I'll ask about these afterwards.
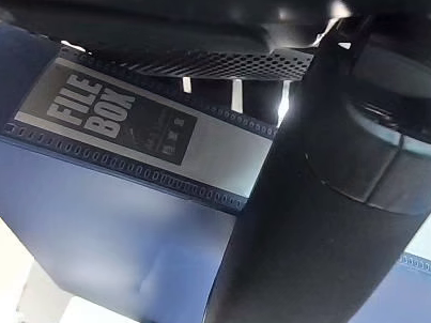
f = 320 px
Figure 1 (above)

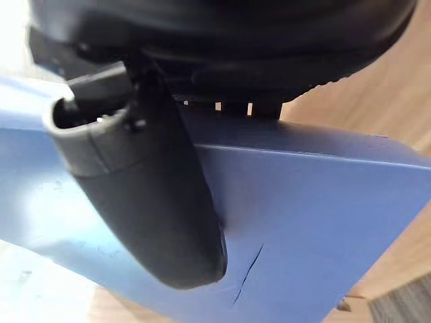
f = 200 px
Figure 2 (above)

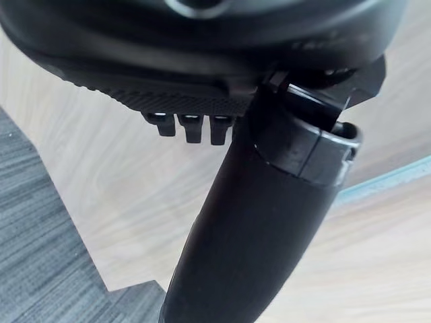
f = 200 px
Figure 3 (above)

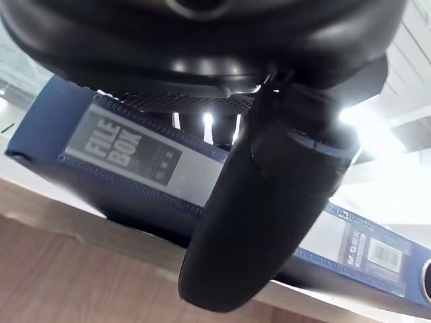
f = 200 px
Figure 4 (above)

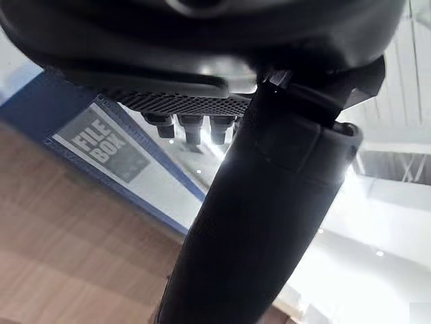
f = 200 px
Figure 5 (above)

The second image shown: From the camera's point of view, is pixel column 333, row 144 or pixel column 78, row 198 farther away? pixel column 78, row 198
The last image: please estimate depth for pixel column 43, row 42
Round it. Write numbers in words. four centimetres
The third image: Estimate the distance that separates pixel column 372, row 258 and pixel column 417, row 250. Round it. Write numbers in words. five centimetres
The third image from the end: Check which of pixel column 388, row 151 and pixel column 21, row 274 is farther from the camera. pixel column 21, row 274
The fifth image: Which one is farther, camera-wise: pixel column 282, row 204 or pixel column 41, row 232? pixel column 41, row 232
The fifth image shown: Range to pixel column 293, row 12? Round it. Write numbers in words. three centimetres
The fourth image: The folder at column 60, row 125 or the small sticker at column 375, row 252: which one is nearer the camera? the folder
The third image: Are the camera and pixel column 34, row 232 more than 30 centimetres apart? yep
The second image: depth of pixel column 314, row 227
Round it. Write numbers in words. eight centimetres
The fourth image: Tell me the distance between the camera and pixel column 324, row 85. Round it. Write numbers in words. five centimetres
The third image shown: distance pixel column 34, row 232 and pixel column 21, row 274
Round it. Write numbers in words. ten centimetres
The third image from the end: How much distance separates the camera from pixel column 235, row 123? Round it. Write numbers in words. eleven centimetres
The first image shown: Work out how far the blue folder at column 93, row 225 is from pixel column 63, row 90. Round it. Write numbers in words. five centimetres
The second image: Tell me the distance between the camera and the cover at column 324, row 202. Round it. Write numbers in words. seven centimetres
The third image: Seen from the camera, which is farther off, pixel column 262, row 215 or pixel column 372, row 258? pixel column 372, row 258
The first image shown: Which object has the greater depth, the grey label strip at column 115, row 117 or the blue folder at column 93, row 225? the blue folder
